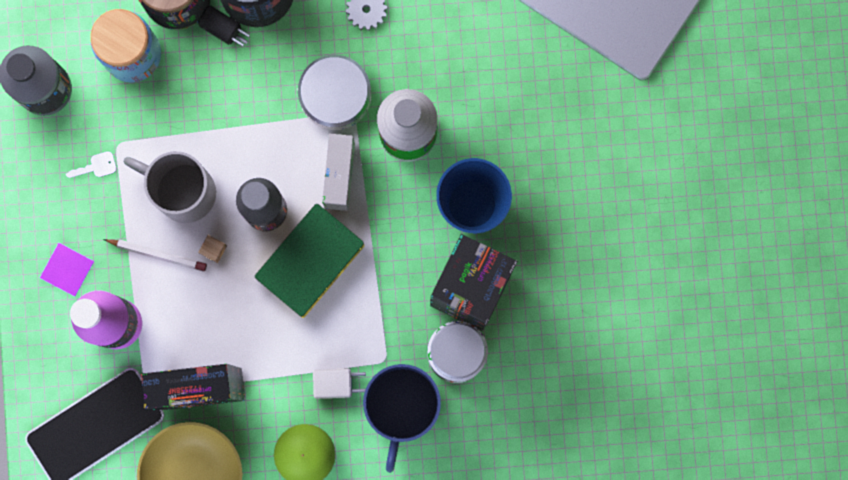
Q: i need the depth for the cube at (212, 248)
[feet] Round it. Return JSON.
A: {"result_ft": 8}
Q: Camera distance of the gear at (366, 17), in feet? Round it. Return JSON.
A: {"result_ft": 8}
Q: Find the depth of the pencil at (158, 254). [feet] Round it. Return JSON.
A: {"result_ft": 8}
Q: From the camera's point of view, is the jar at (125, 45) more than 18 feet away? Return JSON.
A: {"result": false}
